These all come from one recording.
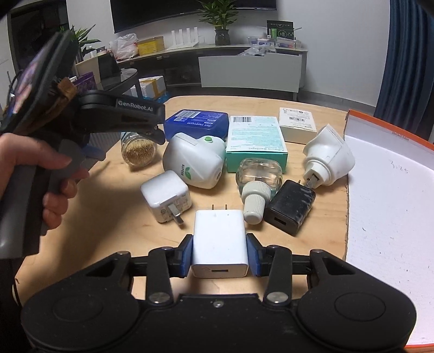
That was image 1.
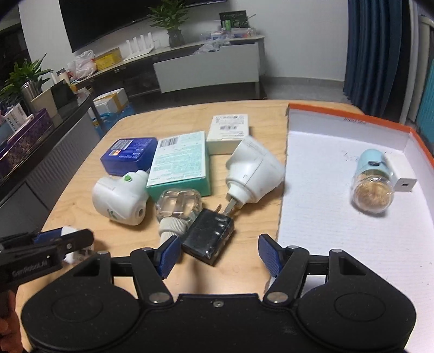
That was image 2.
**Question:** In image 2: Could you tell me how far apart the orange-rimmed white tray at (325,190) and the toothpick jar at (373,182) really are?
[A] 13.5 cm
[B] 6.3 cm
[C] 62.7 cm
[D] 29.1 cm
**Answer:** [B]

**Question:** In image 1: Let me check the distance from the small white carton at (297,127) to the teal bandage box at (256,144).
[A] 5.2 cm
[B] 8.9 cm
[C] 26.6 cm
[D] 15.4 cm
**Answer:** [B]

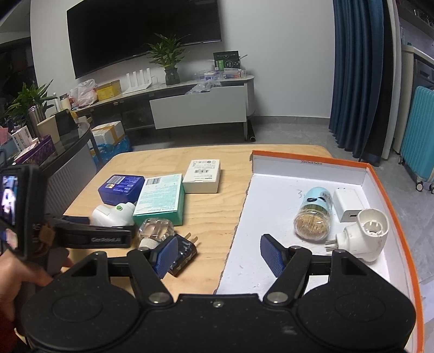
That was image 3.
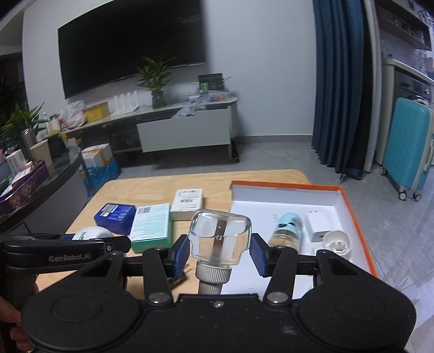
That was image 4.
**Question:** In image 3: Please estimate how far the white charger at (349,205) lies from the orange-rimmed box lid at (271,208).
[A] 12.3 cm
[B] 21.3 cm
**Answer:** [A]

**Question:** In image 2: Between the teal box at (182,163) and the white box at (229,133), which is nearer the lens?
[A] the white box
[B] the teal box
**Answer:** [B]

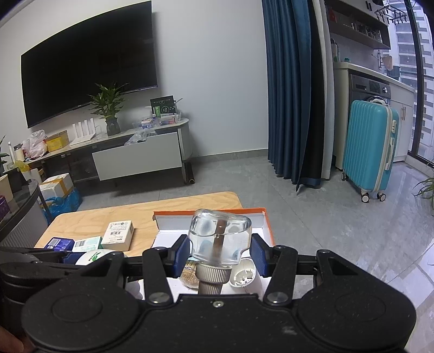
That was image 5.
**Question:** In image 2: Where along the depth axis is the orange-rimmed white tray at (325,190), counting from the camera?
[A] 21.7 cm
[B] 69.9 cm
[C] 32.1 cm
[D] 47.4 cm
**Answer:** [A]

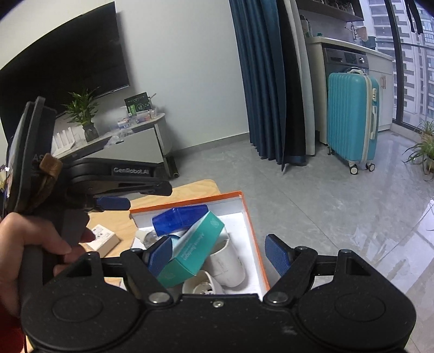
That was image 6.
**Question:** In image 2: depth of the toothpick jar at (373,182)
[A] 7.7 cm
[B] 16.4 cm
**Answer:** [B]

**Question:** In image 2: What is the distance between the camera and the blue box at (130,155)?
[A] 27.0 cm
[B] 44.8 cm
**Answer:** [A]

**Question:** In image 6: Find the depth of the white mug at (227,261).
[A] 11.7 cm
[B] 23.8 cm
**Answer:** [B]

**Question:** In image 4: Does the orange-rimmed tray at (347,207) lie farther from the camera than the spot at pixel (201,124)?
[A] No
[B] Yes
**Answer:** [A]

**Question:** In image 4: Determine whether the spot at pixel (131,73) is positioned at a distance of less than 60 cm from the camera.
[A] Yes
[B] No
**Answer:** [B]

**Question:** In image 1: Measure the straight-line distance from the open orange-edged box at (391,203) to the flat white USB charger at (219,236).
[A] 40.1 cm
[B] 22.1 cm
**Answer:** [B]

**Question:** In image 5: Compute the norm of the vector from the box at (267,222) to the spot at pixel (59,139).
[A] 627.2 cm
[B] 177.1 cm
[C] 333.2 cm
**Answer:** [B]

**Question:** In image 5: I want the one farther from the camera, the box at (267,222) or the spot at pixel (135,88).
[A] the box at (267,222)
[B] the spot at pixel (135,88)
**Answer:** [B]

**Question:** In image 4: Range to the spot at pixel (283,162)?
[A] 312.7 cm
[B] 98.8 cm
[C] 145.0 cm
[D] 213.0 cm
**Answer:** [C]

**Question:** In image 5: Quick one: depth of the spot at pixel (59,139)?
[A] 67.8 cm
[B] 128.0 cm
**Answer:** [B]

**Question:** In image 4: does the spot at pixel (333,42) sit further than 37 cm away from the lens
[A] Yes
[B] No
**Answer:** [A]

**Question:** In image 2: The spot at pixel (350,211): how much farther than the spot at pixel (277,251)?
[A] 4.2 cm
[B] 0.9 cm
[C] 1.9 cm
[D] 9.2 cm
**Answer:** [D]

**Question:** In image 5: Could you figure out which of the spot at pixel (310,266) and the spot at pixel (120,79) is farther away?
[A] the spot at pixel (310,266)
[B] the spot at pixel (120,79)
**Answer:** [B]

